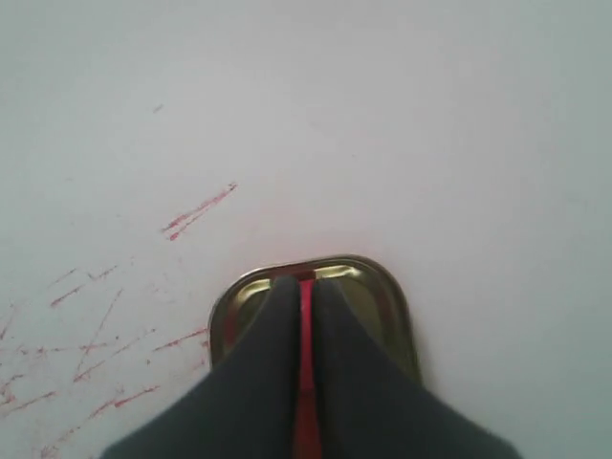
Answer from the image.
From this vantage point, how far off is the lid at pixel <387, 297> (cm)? 20.9 cm
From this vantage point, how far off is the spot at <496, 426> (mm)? 210 mm
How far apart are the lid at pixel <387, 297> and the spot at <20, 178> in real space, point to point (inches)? 6.8 in
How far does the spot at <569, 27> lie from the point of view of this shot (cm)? 24.8 cm
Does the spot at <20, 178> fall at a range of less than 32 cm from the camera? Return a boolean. true
